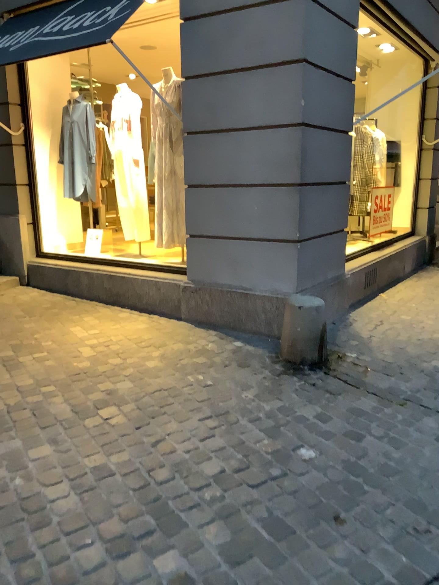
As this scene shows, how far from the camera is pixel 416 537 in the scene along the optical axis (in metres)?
1.80

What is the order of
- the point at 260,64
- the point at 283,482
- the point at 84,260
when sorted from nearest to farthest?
the point at 283,482
the point at 260,64
the point at 84,260

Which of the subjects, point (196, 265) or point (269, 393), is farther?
point (196, 265)

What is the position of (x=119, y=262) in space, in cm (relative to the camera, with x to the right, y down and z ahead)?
(-98, -23, 478)

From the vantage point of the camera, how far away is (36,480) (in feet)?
6.83

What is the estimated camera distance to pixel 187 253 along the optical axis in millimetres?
4125

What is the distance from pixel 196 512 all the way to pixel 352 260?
357 centimetres

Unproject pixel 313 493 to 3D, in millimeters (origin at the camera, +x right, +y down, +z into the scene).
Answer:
(393, 863, 2025)

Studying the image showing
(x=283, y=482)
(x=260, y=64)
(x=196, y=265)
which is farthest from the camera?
(x=196, y=265)

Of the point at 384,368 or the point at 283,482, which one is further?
the point at 384,368

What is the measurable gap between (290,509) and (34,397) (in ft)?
5.28

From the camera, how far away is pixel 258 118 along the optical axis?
3.52 meters

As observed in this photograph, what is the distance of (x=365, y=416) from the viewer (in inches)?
104

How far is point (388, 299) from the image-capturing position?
4.99m

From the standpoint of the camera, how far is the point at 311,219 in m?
3.82

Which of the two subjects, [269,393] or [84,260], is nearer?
[269,393]

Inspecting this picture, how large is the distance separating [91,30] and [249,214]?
188cm

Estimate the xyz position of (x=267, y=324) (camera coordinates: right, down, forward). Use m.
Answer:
(0.38, 0.30, 3.77)

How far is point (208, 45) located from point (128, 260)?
208 cm

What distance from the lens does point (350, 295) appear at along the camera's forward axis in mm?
4617

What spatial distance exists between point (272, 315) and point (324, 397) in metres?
1.01

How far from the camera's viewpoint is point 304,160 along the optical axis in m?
3.64

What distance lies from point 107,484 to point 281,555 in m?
0.78
